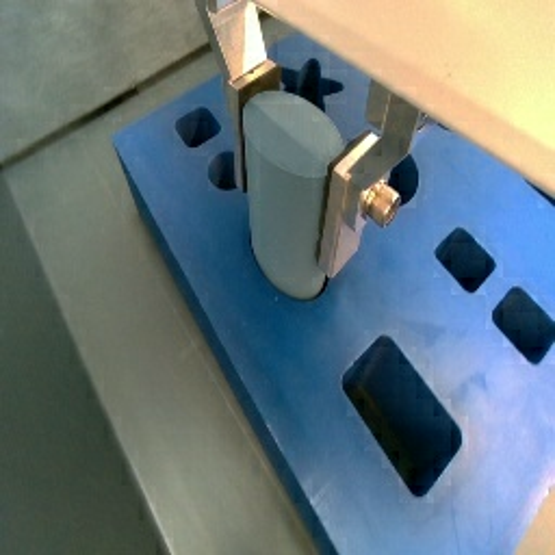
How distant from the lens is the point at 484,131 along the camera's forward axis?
6.0cm

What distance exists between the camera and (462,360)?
0.464 feet

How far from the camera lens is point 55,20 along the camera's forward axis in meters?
0.251

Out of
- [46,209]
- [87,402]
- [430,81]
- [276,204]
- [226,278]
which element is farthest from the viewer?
[46,209]

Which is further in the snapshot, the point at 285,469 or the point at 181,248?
the point at 181,248

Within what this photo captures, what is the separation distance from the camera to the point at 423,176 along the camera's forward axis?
0.183m

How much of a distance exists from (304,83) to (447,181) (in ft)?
0.334

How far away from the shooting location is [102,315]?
19.9 centimetres

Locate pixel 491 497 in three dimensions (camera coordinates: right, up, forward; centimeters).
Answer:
(7.9, -5.8, 12.0)

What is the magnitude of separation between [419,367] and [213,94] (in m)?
0.165

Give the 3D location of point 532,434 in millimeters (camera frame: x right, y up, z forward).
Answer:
(101, -45, 129)

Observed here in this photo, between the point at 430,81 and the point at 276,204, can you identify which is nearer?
the point at 430,81

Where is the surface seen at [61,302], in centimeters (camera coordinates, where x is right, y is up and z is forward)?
(-12.6, -1.0, 20.2)

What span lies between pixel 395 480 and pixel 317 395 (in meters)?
0.035

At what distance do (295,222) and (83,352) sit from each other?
0.463 feet

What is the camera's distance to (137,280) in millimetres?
209

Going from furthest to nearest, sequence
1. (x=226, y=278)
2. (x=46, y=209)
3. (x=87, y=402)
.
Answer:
(x=46, y=209), (x=87, y=402), (x=226, y=278)

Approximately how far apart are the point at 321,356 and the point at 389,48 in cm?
9.3

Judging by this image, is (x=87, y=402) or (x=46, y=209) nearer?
(x=87, y=402)

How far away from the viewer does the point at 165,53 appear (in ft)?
0.955

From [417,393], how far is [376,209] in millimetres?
70

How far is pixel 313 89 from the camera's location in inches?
8.90

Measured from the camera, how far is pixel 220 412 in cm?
17.6
